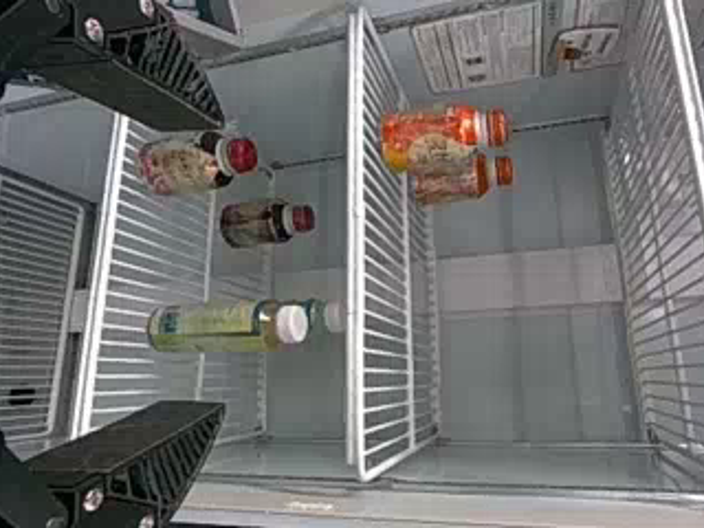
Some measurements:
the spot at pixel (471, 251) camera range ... 28.9 in
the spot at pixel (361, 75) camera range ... 18.2 in
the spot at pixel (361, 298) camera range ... 16.2 in
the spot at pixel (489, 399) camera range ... 26.8 in
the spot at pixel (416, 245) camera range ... 26.2 in
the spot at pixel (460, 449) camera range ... 24.3 in
